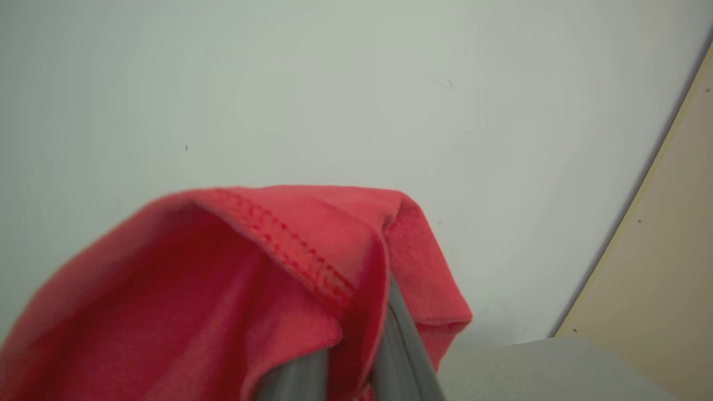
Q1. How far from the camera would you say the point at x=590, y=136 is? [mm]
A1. 590

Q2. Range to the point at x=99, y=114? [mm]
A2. 363

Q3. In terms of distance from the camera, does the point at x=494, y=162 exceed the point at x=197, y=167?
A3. Yes.

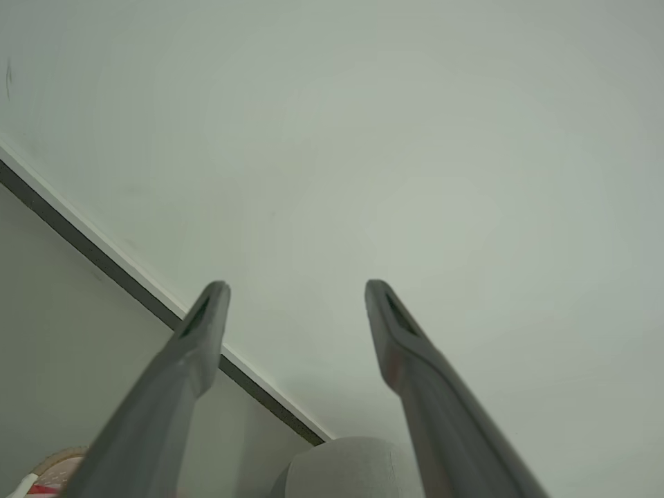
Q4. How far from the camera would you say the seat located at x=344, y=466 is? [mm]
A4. 615

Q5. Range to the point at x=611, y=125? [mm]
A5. 642

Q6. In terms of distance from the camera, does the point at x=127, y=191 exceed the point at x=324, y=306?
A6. No.

